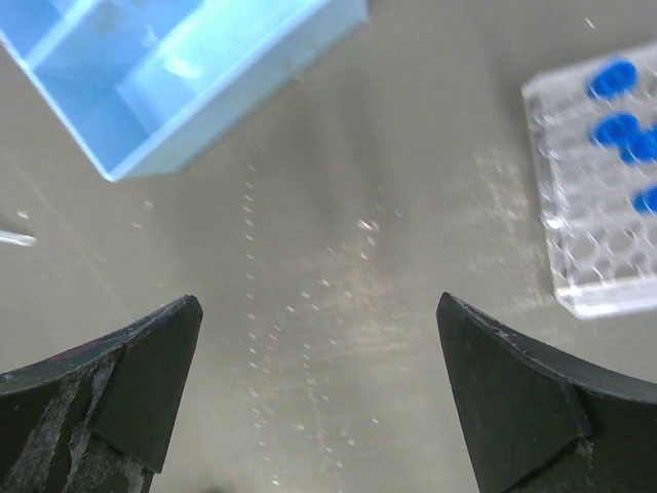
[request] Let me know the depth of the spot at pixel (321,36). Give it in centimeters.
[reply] 22.8 centimeters
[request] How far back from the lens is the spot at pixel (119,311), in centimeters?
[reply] 31.7 centimeters
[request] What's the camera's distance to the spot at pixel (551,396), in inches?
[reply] 3.0 inches
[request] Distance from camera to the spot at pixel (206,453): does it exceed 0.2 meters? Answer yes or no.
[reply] yes
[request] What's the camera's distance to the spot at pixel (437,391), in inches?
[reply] 11.1 inches
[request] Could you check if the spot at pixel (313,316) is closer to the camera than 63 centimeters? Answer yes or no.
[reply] yes
